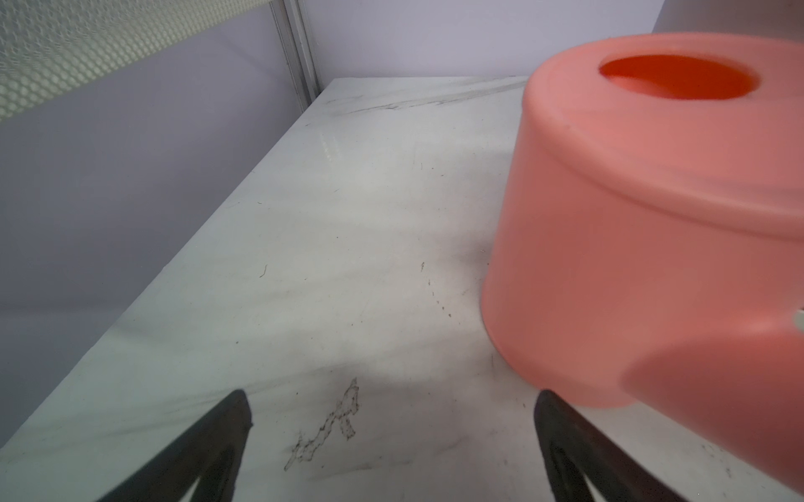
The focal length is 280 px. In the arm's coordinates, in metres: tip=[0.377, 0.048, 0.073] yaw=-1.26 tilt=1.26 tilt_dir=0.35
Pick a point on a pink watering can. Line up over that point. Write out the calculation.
Pink watering can: pixel (653, 216)
Spot straight below the gripper: (409, 448)
Error right in the picture ~ 0.062 m
Error up in the picture ~ 0.015 m
Picture right, in the arm's axes = (cos(yaw), sin(yaw)) = (cos(-1.26), sin(-1.26)) = (0.306, -0.952)
Picture up, in the arm's axes = (-sin(yaw), cos(yaw)) = (0.952, 0.306)
Move = error right * picture right + error up * picture up = 0.062 * (0.306, -0.952) + 0.015 * (0.952, 0.306) = (0.033, -0.054) m
Target = tip + move = (0.377, 0.048) + (0.033, -0.054) = (0.410, -0.006) m
Length of the move = sqrt(0.033**2 + (-0.054)**2) = 0.063 m
Lined up before moving (within 0.02 m)? 0.063 >= 0.02, so no
